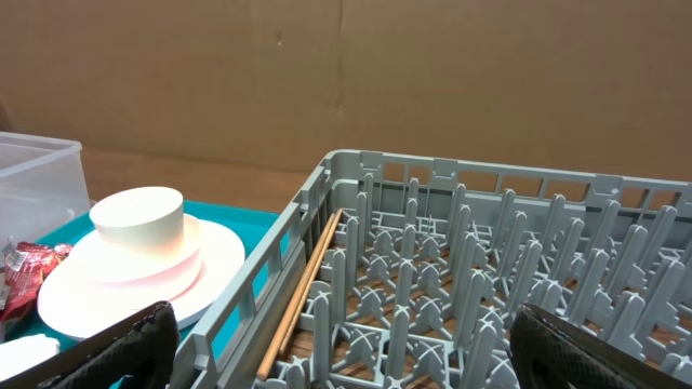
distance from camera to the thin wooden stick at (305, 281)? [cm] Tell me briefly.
The camera is 32.9 centimeters from the thin wooden stick at (305, 281).
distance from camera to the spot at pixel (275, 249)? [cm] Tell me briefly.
The camera is 28.0 centimeters from the spot at pixel (275, 249).
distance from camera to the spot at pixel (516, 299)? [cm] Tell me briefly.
The camera is 32.0 centimeters from the spot at pixel (516, 299).
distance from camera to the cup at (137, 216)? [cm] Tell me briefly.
The camera is 31.0 centimeters from the cup at (137, 216).
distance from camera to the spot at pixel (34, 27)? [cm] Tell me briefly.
The camera is 66.8 centimeters from the spot at pixel (34, 27).
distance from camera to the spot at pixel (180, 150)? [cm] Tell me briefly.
The camera is 70.0 centimeters from the spot at pixel (180, 150).
